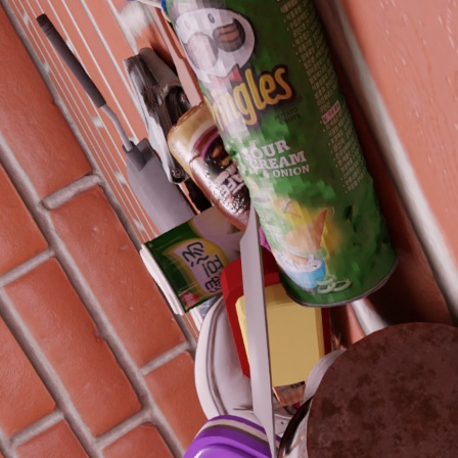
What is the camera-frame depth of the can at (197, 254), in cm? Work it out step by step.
Opposite edges: (154, 281), (242, 233)
Real size across the view ≈ 8.3 cm
Apparent size = sqrt((242 - 154)^2 + (281 - 233)^2) = 100 px
Focal length ≈ 940 px
Depth = focal length * real size / apparent size = 940 * 8.3 / 100 = 78.0 cm
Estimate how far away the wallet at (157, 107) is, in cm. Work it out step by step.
Opposite edges: (142, 48), (188, 178)
Real size across the view ≈ 13.5 cm
Apparent size = sqrt((188 - 142)^2 + (178 - 48)^2) = 138 px
Depth = focal length * real size / apparent size = 940 * 13.5 / 138 = 92.0 cm
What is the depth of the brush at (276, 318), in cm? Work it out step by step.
Opposite edges: (262, 249), (297, 384)
Real size across the view ≈ 11.7 cm
Apparent size = sqrt((297 - 262)^2 + (384 - 249)^2) = 139 px
Depth = focal length * real size / apparent size = 940 * 11.7 / 139 = 79.1 cm
